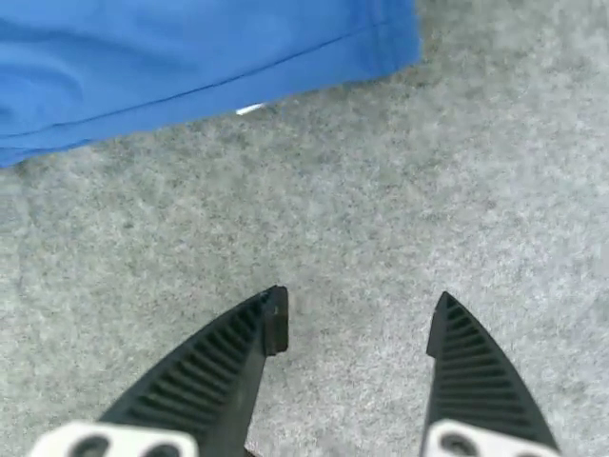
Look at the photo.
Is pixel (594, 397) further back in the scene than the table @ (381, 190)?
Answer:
yep
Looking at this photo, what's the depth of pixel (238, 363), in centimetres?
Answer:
9.9
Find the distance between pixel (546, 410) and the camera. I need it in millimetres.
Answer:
244
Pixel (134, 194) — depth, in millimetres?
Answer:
198
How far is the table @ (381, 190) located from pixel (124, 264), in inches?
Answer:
5.0
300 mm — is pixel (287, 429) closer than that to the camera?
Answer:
yep
